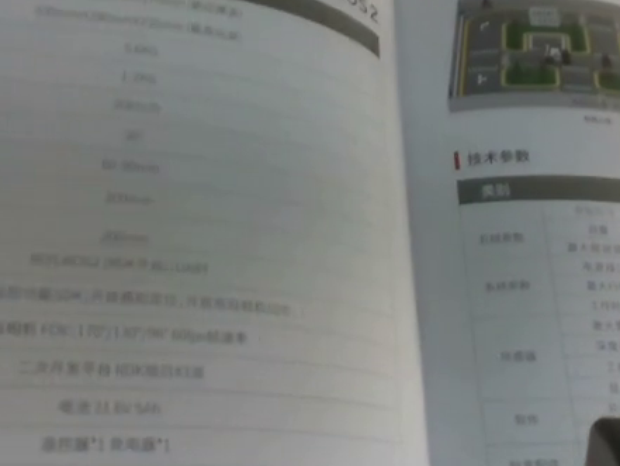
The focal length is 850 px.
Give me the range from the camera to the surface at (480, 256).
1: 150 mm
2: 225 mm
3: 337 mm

2: 225 mm

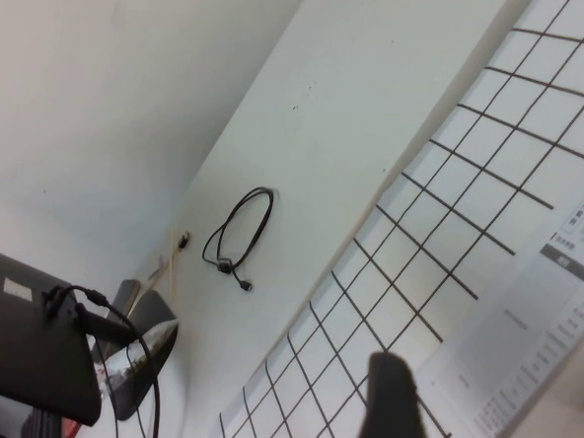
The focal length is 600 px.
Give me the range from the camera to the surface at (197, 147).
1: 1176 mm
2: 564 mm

1: 1176 mm

